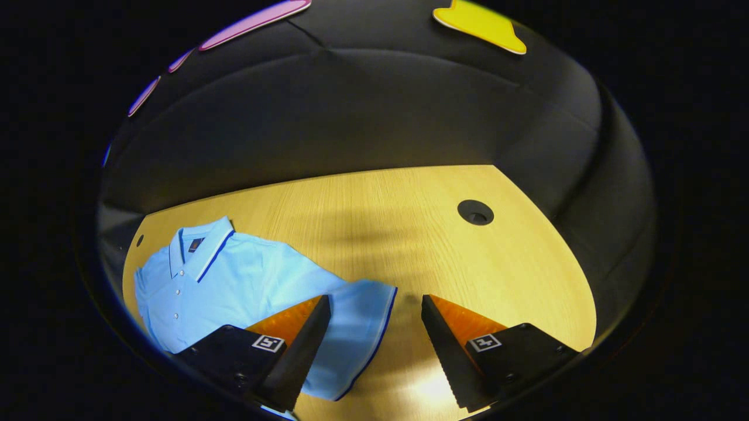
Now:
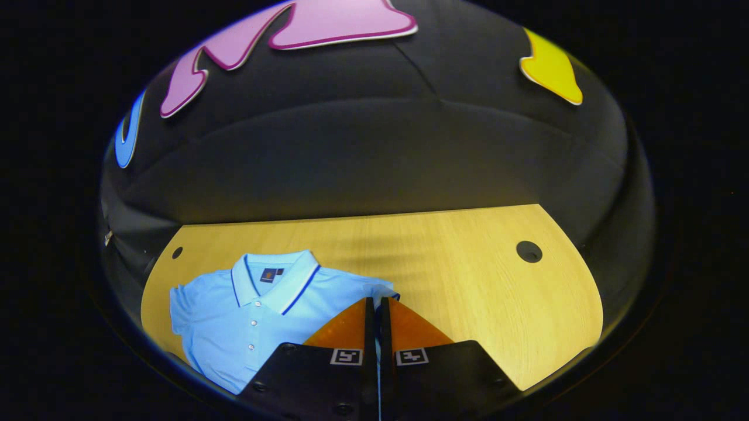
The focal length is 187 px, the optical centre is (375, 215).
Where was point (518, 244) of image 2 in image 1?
[461, 203]
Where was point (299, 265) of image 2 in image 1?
[216, 232]
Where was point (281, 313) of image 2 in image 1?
[197, 280]
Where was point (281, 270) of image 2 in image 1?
[203, 239]
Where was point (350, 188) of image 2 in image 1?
[262, 150]
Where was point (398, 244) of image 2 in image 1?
[312, 206]
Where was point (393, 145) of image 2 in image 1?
[291, 98]
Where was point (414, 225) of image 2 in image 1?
[334, 187]
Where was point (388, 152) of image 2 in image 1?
[288, 106]
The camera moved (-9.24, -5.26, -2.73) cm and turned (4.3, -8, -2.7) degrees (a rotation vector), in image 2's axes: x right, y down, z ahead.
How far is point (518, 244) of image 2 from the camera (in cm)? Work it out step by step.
Match in image 1: (461, 203)
Lens distortion: too large to triangulate
Depth by eye ≈ 25.2 cm
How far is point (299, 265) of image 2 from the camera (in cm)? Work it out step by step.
Match in image 1: (216, 232)
Lens distortion: too large to triangulate
Depth by eye ≈ 27.1 cm
